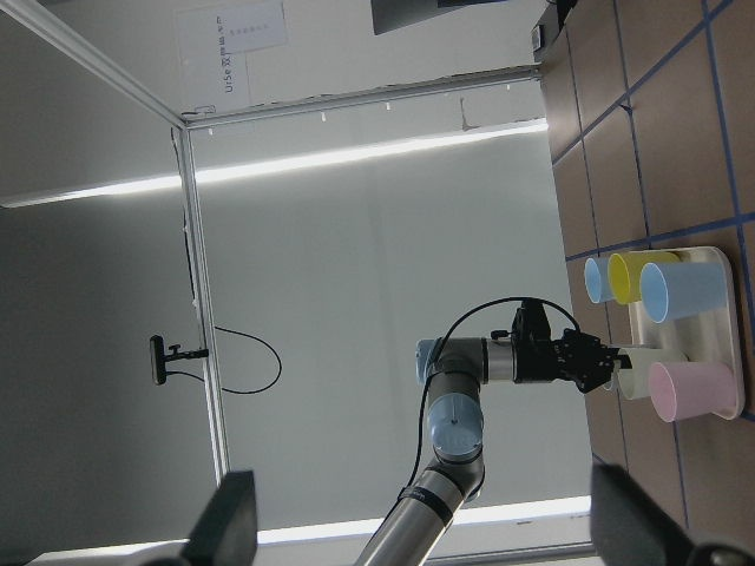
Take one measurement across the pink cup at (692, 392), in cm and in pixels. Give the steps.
Physical size ≈ 6.7 cm
Edges: (692, 362), (692, 416)
Apparent size = 416 − 362 = 54 px
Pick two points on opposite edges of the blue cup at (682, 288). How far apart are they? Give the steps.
Physical size ≈ 6.5 cm
Edges: (682, 263), (684, 316)
Apparent size = √((684 − 682)² + (316 − 263)²) = 53 px
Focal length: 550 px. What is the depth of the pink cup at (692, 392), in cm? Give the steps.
Distance = focal length × physical size ÷ apparent size = 550 × 6.7 ÷ 54 = 68.2 cm
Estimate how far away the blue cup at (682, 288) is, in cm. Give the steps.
Distance = focal length × physical size ÷ apparent size = 550 × 6.5 ÷ 53 = 67.5 cm
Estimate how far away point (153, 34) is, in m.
2.739
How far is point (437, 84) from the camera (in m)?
1.410
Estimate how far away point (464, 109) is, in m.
2.568
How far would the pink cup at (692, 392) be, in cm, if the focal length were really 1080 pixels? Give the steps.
Distance = focal length × physical size ÷ apparent size = 1080 × 6.7 ÷ 54 = 134.0 cm
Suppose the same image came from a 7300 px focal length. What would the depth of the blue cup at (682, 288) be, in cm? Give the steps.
Distance = focal length × physical size ÷ apparent size = 7300 × 6.5 ÷ 53 = 895.3 cm
